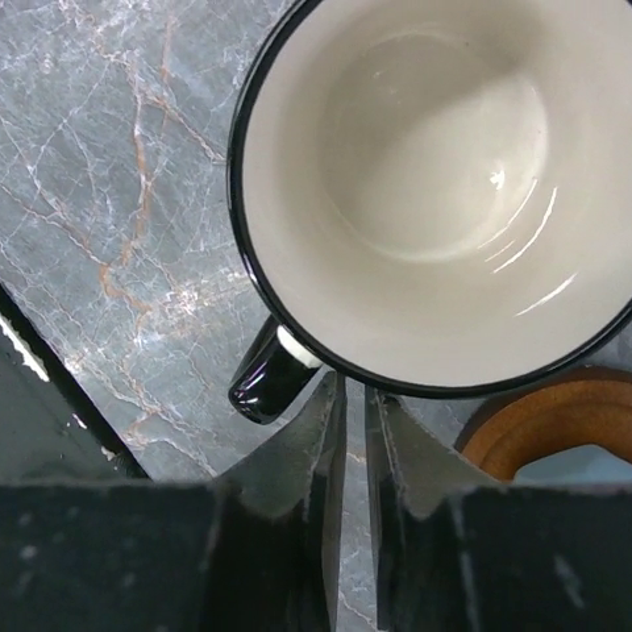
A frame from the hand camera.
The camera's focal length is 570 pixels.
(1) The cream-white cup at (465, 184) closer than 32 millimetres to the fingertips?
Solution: No
